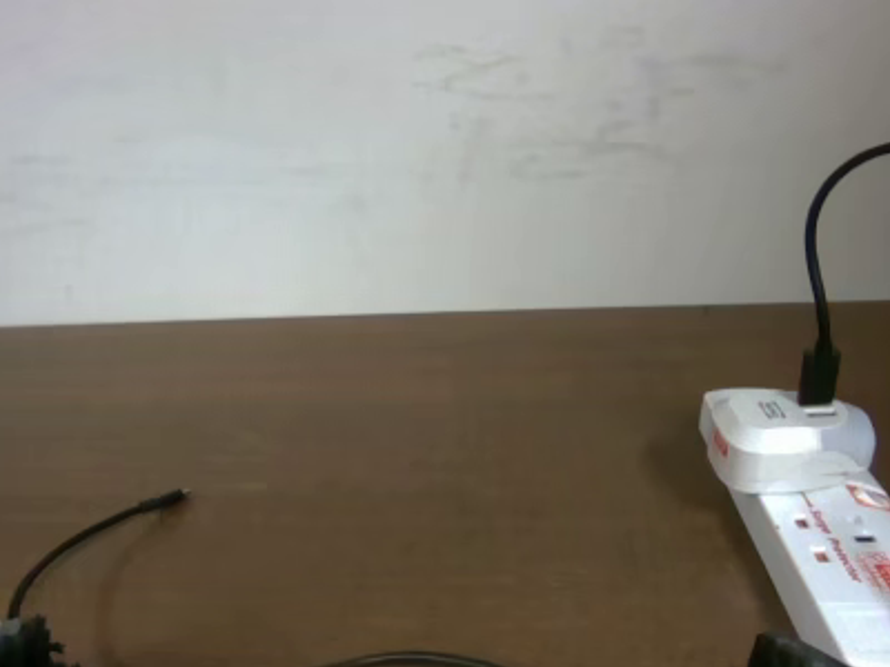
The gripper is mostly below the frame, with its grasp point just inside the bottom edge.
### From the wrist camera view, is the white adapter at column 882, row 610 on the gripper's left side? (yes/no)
no

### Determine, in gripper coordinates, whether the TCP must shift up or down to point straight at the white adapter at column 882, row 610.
down

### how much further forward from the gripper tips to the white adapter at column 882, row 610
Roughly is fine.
6 in

